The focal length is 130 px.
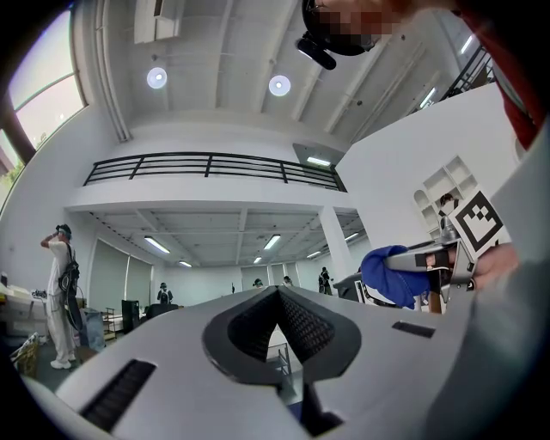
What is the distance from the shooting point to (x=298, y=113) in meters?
3.545

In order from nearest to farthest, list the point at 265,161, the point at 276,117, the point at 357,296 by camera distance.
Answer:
the point at 357,296, the point at 265,161, the point at 276,117

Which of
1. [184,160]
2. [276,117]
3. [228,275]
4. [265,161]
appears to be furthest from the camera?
[228,275]

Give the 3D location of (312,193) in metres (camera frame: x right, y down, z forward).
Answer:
(0.700, -0.518, 2.411)

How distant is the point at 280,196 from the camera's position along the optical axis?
2147mm

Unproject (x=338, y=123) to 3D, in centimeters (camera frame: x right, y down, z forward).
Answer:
(237.0, -372.3, 398.1)

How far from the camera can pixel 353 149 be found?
8.590ft

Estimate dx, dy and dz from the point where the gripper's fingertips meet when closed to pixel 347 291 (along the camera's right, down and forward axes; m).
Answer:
(0.834, 0.785, 1.191)

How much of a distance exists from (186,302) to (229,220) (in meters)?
4.318

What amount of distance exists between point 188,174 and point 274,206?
1.684 m

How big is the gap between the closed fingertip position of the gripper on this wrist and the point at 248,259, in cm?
562.5

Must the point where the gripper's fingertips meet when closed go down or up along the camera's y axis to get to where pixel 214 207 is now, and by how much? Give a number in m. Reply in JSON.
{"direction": "up", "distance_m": 0.256}

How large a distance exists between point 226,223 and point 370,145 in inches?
143.67

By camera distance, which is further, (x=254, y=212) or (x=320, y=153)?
(x=320, y=153)

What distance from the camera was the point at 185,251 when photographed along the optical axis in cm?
378.5

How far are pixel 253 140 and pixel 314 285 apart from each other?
6.151 m

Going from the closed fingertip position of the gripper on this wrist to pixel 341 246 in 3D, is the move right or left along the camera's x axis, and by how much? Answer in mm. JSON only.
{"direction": "right", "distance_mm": 1144}

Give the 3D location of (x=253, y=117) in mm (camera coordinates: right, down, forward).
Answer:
(-683, -3213, 3366)

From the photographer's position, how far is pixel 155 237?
270.8 cm

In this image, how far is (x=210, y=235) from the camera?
318.6 centimetres

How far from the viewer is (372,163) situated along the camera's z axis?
2.224 m

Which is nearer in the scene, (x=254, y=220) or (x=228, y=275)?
(x=254, y=220)

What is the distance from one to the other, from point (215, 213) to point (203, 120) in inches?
106.99

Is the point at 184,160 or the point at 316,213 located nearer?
the point at 184,160

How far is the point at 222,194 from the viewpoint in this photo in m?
1.832

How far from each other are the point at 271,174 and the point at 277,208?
0.837 meters

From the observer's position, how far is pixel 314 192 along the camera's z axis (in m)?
2.451
